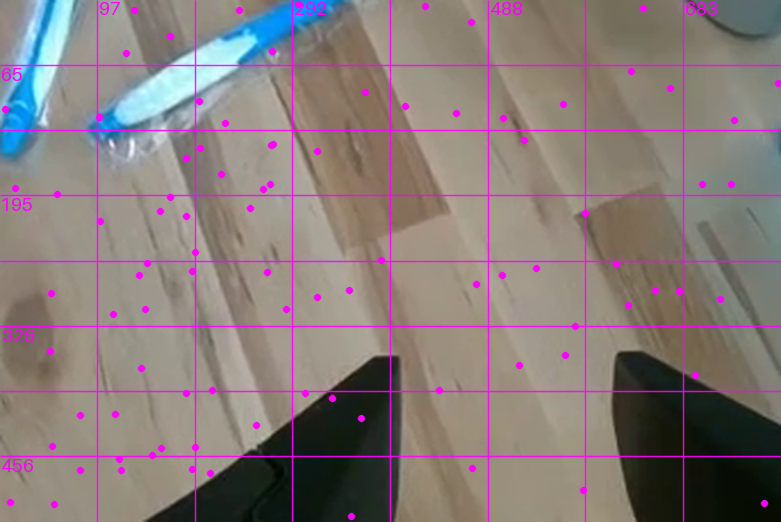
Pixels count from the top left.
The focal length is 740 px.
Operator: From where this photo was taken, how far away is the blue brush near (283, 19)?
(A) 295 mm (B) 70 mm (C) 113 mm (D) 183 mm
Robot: (A) 295 mm
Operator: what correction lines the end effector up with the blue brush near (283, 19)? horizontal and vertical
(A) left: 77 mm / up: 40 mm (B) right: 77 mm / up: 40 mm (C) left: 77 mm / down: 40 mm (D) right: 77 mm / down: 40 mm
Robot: (A) left: 77 mm / up: 40 mm
